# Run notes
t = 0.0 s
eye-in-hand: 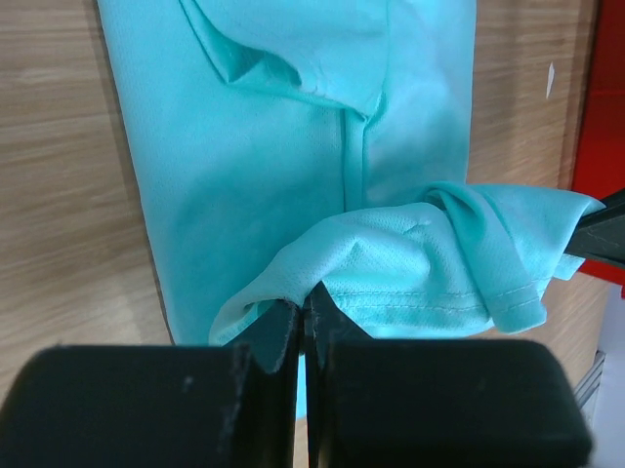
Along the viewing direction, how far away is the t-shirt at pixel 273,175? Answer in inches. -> 7.1
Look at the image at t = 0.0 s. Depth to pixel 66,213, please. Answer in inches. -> 5.5
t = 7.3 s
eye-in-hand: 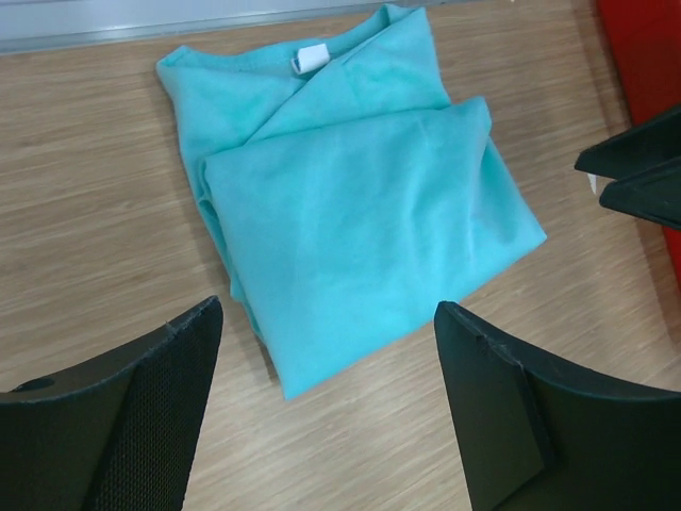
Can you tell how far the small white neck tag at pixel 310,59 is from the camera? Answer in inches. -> 11.5
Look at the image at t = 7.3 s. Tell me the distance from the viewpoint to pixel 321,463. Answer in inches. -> 11.5
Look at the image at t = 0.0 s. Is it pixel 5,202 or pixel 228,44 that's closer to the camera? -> pixel 5,202
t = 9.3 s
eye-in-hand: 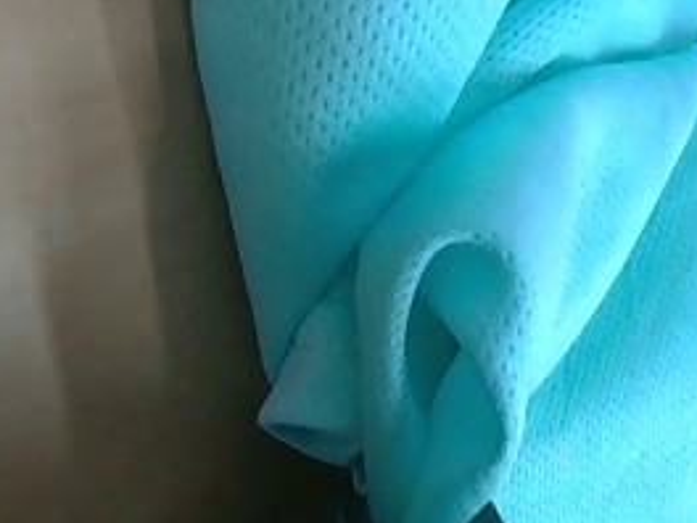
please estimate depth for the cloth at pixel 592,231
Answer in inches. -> 5.3
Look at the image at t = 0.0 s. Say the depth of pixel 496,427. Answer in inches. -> 1.2
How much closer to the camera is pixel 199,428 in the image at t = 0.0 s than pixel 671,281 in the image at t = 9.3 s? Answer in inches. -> 5.1
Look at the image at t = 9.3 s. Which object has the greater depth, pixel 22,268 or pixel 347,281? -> pixel 347,281
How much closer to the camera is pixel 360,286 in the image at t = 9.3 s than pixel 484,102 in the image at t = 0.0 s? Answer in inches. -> 6.8
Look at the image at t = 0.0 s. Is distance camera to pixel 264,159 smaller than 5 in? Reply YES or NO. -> NO
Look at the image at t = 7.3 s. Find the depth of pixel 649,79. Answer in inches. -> 16.1
